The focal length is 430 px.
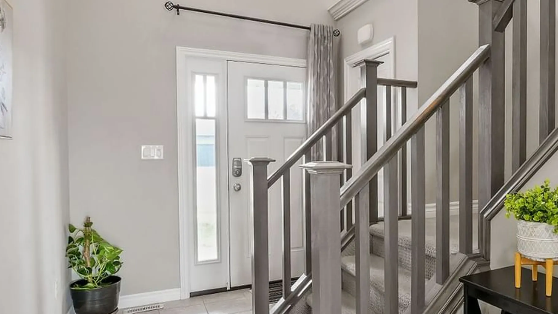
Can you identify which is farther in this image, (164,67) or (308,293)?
(164,67)

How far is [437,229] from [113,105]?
299cm

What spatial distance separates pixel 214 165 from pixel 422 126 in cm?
271

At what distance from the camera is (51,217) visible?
3.16 metres

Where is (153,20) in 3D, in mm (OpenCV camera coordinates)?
(-981, -1148, 3970)

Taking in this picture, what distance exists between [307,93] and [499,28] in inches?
98.0

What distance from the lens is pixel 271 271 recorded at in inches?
163

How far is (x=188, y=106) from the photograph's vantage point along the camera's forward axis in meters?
4.05

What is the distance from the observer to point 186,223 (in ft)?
13.2

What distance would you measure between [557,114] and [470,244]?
1.38 m

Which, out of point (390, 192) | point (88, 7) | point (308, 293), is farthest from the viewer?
point (88, 7)

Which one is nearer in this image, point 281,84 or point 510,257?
point 510,257

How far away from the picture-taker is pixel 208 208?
4.12 m

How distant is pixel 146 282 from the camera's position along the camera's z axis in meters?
3.95

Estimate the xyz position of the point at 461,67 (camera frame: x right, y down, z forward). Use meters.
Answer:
(0.79, -0.39, 1.73)

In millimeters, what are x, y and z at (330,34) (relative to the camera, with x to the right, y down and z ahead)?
(540, -1180, 4148)

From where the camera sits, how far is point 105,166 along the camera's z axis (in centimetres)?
390

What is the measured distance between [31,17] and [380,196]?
8.40 ft

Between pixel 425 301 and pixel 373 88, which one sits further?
pixel 373 88

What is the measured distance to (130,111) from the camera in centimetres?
394

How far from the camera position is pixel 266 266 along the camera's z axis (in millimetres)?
2573

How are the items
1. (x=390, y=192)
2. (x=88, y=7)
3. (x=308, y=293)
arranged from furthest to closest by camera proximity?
(x=88, y=7)
(x=308, y=293)
(x=390, y=192)

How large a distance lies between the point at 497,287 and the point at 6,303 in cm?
205
